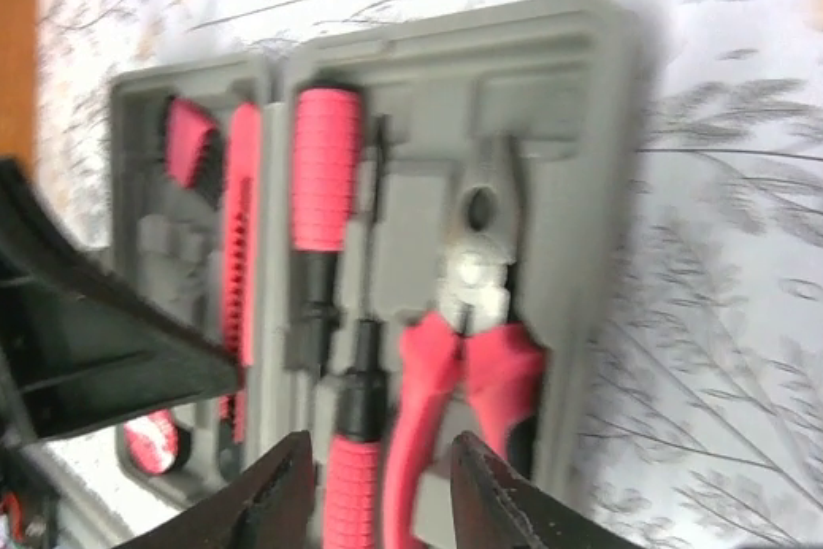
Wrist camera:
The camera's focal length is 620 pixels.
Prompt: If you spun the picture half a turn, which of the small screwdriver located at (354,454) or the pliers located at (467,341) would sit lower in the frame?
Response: the pliers

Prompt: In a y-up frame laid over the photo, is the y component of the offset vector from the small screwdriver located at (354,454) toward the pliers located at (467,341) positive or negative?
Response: positive

